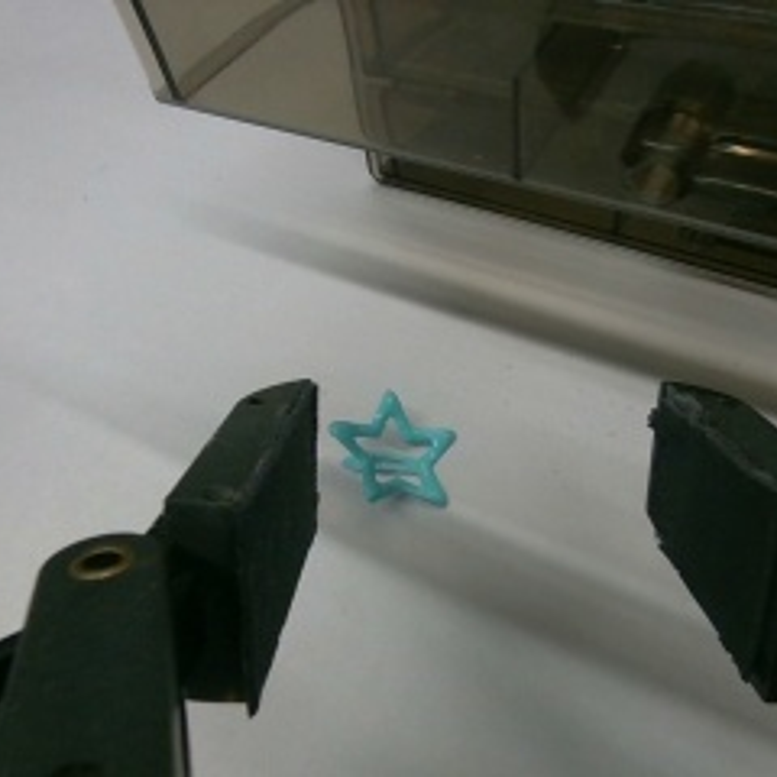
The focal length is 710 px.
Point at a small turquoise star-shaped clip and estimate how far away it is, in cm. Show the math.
Pixel: (396, 471)
Opposite edges: (343, 444), (444, 450)
Apparent span = √((444 - 343)² + (450 - 444)²) = 101 px
Physical span ≈ 2.3 cm
Distance from the camera = focal length · physical span / apparent span = 710 · 2.3 / 101 = 16.2 cm
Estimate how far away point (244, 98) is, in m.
0.129
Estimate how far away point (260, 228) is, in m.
0.223
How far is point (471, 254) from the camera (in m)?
0.207
